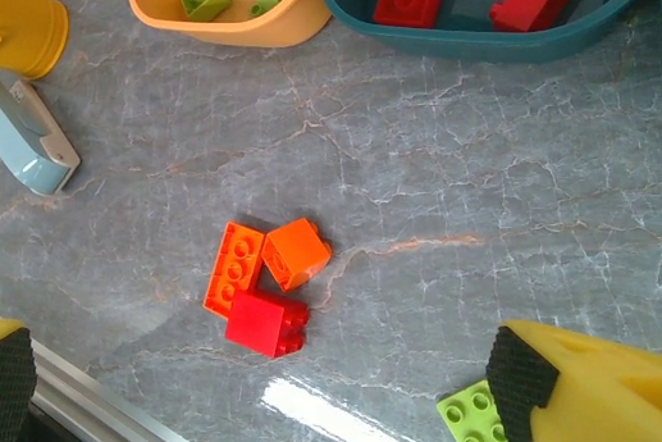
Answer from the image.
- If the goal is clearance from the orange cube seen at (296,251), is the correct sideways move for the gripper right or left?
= left
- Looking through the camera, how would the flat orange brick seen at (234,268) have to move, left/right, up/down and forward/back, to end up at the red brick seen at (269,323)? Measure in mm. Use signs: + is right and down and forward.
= 23, 23, -48
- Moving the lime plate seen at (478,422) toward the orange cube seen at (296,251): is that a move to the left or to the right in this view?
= left
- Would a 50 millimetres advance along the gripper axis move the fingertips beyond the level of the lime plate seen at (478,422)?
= no
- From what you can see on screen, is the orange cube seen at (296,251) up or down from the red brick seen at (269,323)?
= up
